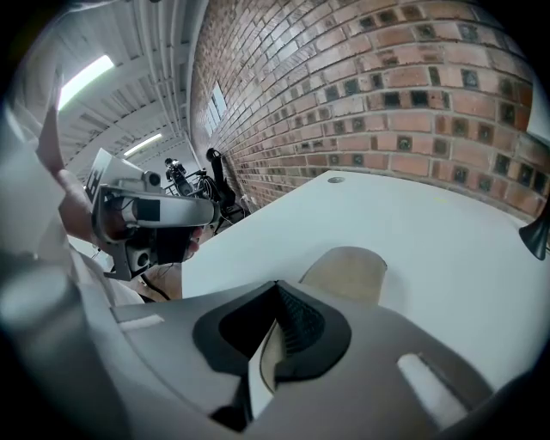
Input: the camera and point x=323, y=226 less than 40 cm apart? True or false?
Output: true
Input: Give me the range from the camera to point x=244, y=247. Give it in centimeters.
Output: Close to 26.0 cm.
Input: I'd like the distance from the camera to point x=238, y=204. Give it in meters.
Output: Close to 2.016 m.
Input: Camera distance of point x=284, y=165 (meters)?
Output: Point x=284, y=165 sits about 0.728 m away.
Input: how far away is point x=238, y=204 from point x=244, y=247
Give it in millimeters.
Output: Roughly 1863 mm.
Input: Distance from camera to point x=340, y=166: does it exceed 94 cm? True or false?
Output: false
